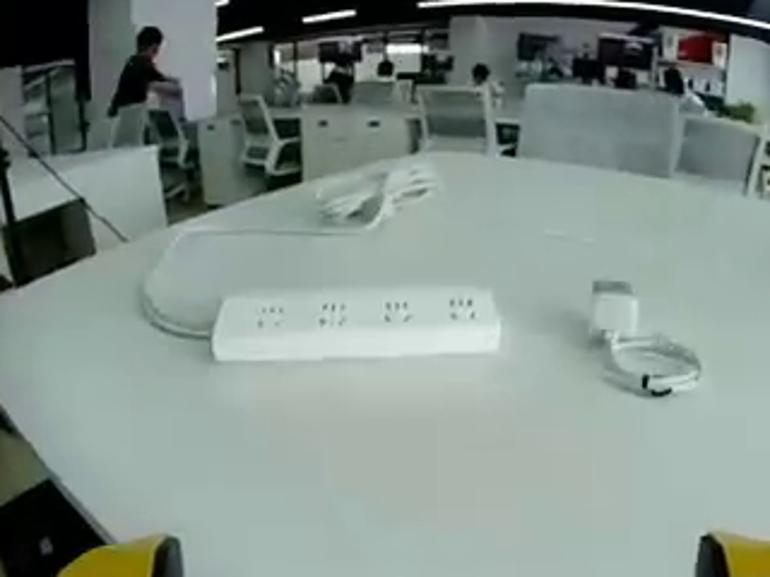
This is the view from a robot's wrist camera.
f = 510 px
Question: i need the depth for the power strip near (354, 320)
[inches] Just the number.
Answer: 13.7

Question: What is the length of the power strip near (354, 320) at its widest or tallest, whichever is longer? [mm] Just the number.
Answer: 202

